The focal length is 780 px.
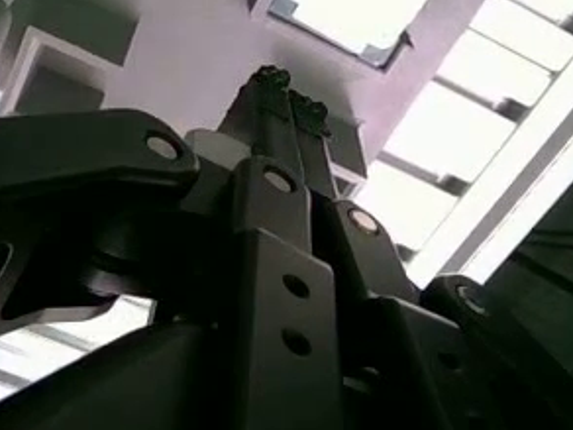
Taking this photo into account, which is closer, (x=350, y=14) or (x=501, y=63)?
(x=350, y=14)

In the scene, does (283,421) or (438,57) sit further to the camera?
(438,57)

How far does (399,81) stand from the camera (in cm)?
30.0

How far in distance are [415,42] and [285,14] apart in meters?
0.052

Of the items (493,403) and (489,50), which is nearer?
(493,403)

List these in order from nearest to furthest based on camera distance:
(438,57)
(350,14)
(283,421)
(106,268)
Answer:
1. (283,421)
2. (106,268)
3. (350,14)
4. (438,57)

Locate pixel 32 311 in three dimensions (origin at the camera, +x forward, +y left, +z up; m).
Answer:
(0.102, 0.034, -0.013)

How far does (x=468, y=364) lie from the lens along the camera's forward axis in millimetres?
97

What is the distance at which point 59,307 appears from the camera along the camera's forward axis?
105 mm

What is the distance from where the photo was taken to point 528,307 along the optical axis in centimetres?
148.2

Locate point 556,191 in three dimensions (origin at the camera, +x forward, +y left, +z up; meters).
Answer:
(0.338, -0.113, 0.010)

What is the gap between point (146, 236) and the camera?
108mm

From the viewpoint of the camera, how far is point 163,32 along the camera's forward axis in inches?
11.14

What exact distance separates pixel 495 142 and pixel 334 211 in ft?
0.700

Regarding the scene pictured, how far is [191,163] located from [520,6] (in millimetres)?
215

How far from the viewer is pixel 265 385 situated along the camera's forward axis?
76 millimetres

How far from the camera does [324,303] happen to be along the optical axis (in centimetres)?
9.4

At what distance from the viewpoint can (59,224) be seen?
0.101 meters

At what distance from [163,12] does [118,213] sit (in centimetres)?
18.9

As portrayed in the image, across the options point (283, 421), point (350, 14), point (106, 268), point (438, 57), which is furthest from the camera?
point (438, 57)

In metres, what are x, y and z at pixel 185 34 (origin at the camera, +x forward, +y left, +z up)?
(0.284, 0.038, 0.067)

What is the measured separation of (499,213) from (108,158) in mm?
266
